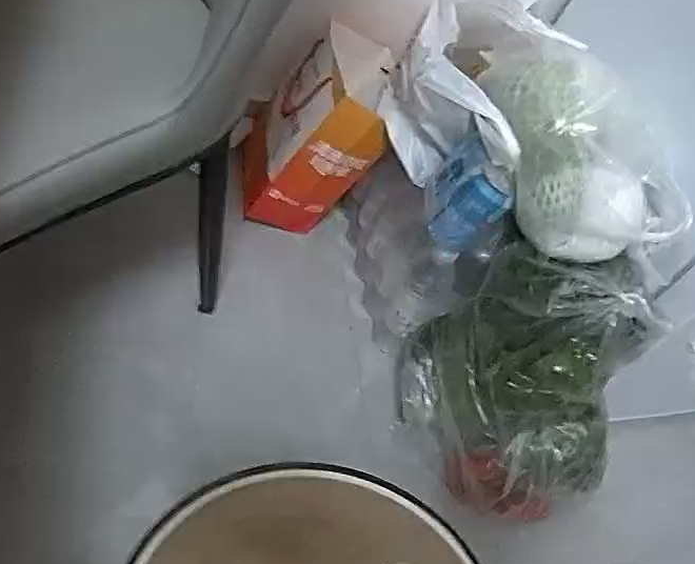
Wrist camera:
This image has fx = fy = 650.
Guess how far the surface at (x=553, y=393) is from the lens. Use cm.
~71.8 centimeters
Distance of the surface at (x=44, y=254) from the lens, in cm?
~87.3 centimeters
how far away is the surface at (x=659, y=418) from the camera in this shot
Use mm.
~1058 millimeters
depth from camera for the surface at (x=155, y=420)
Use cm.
~79.7 centimeters
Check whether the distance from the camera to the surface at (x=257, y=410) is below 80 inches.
yes
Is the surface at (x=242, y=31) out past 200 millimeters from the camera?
yes
